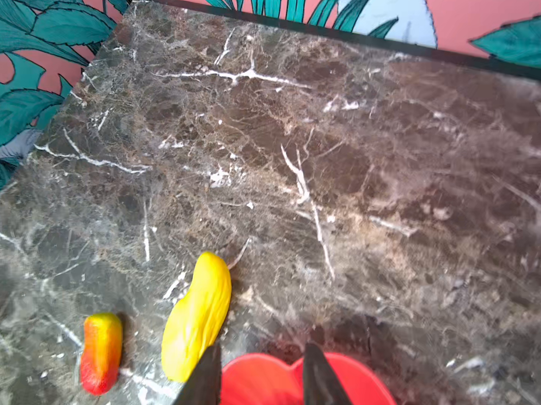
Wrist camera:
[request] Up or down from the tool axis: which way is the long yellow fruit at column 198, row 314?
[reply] Down.
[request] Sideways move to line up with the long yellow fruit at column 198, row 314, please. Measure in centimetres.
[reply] 6.5 cm left.
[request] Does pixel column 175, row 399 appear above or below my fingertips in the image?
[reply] Below.
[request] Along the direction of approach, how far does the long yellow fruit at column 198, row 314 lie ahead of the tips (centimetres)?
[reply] 13.0 cm.
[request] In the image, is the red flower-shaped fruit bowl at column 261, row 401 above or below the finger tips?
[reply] Below.
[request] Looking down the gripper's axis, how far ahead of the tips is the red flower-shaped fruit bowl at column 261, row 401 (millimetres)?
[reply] 81 mm.
